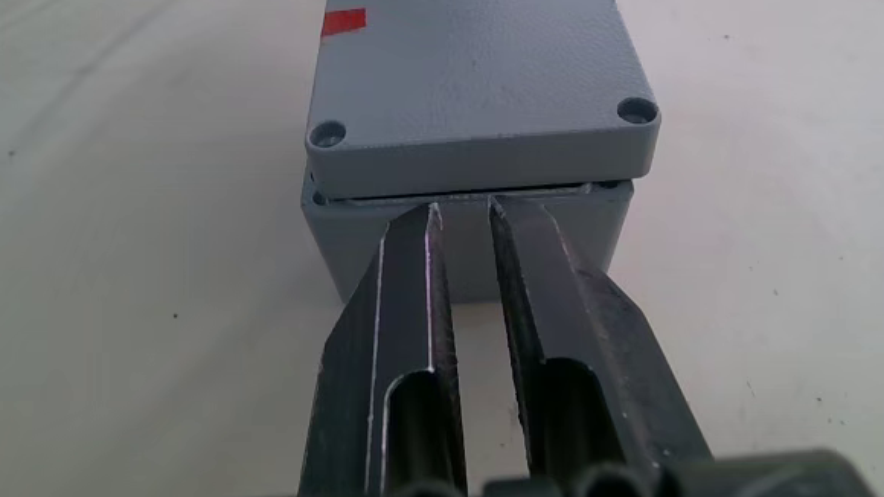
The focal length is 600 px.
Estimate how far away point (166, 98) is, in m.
0.21
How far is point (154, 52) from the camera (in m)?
0.23
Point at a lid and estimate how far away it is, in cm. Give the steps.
Pixel: (474, 60)
Edge pixels: (315, 80), (635, 54)
Span in the image = sqrt((635 - 315)**2 + (80 - 54)**2) = 321 px
Physical span ~ 6.4 cm
Depth = focal length * physical span / span in the image = 600 * 6.4 / 321 = 12.0 cm
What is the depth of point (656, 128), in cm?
10.5
